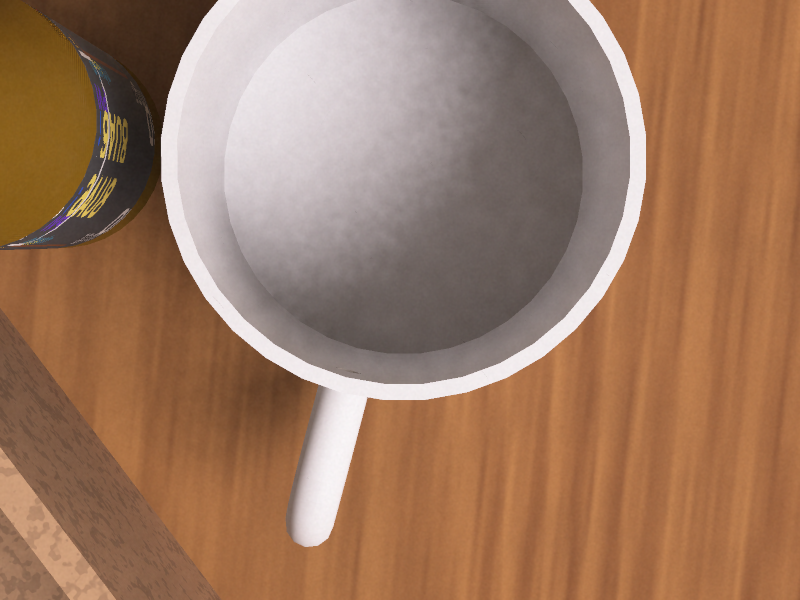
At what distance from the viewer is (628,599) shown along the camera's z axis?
0.399 m

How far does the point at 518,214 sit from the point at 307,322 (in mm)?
56

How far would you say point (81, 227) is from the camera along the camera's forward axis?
13.62 inches

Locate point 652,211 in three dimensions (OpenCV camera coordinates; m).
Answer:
(0.060, -0.021, 0.396)

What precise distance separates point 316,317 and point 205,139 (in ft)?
0.199

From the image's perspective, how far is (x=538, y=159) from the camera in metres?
0.391

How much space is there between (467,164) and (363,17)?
0.138 ft

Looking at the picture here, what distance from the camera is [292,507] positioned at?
1.082 ft

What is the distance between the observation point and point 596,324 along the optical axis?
0.397 m

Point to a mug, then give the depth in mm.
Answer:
[400,195], 392 mm

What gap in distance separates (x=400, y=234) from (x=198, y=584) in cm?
9.5

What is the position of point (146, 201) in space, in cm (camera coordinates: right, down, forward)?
(-6.0, -2.3, 39.5)

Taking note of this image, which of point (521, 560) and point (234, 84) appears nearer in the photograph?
point (234, 84)

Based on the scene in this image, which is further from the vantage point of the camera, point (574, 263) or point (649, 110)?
point (649, 110)

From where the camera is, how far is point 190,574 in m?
0.389

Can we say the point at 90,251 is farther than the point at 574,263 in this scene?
Yes

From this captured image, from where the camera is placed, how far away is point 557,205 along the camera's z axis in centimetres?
39.2

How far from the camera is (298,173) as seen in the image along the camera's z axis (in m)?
0.392
